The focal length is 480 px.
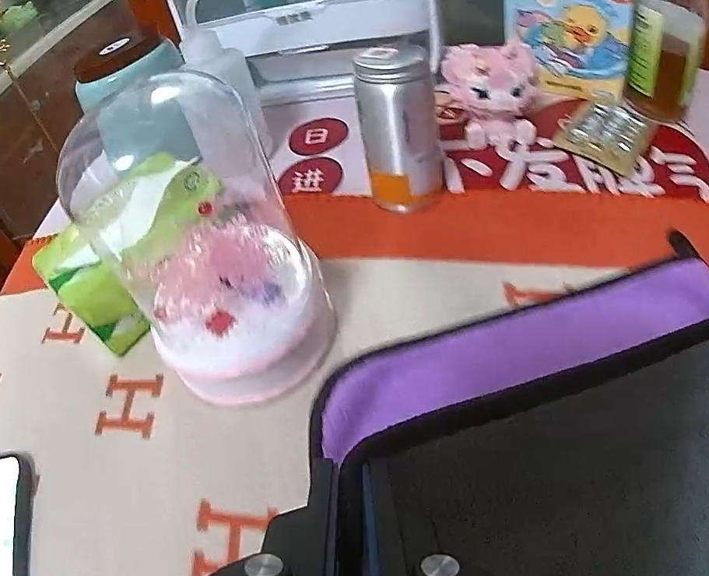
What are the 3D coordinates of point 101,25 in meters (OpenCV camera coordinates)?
(-0.931, -1.037, 1.441)

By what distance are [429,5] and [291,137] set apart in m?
0.183

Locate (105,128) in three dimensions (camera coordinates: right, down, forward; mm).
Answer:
(-95, -65, 161)

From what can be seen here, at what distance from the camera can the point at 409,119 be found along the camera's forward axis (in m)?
0.296

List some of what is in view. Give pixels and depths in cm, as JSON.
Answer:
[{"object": "purple-and-grey microfibre towel", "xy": [615, 441], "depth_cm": 12.3}]

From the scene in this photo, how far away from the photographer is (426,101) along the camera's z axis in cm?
29.2

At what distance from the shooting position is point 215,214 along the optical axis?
207mm

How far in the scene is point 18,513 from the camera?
228mm

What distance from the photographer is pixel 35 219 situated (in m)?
0.978

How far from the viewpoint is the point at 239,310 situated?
248mm

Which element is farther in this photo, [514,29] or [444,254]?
[514,29]

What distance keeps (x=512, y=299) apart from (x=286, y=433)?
0.156m

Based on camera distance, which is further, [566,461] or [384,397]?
[384,397]

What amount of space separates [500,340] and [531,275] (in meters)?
0.059

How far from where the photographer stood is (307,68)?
46.7 centimetres

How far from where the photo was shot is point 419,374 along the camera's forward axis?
0.254 metres

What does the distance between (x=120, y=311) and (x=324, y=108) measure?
0.976ft

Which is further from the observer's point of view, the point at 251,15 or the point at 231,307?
the point at 251,15
